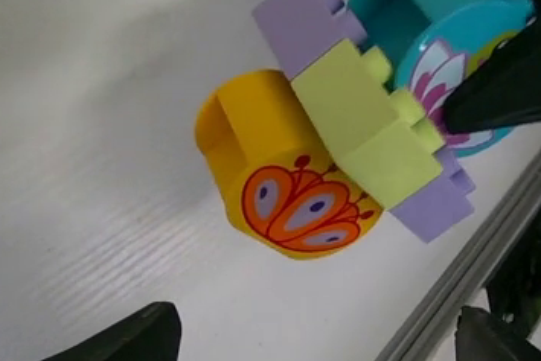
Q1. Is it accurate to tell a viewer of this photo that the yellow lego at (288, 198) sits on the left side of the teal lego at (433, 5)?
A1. yes

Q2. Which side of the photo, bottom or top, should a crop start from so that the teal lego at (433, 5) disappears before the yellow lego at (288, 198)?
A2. top

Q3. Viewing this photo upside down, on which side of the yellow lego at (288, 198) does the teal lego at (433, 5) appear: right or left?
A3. left

